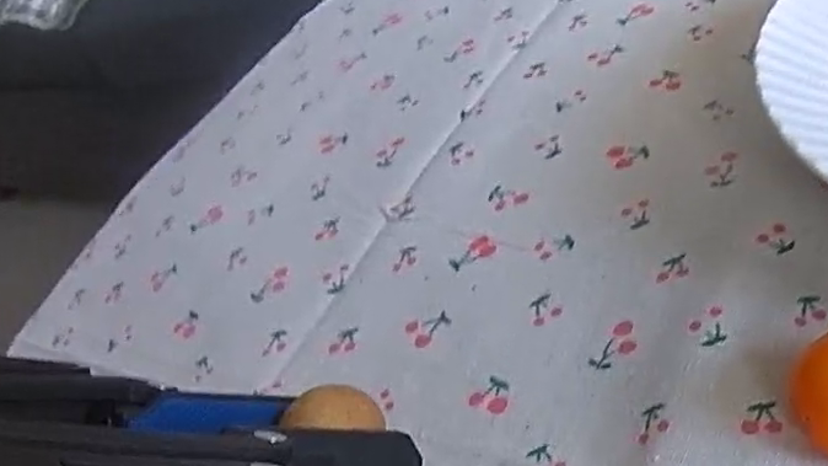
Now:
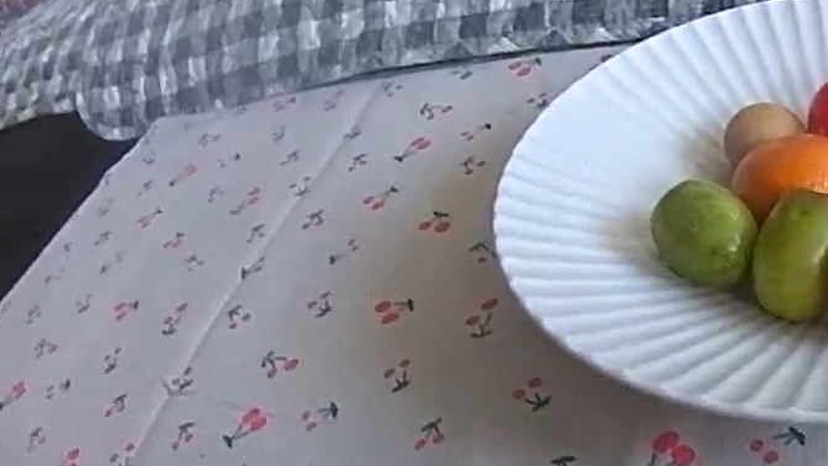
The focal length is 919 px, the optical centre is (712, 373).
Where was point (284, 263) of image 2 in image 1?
[507, 108]
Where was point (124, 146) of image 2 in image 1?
out of view
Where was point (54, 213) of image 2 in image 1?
[225, 62]
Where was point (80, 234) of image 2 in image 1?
[274, 74]
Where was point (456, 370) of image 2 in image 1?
[698, 213]
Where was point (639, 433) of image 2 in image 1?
out of view
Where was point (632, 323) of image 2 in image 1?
out of view
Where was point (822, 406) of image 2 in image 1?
out of view
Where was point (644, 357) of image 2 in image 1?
out of view
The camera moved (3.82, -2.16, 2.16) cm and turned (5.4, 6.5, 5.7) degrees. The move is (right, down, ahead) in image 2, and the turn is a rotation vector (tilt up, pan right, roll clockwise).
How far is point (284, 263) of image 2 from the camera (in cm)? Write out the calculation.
In image 1: (507, 108)
Lens distortion: too large to triangulate
Depth by eye ~ 34.8 cm
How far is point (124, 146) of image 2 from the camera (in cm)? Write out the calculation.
In image 1: out of view, so can't triangulate
Depth by eye ~ 50.7 cm
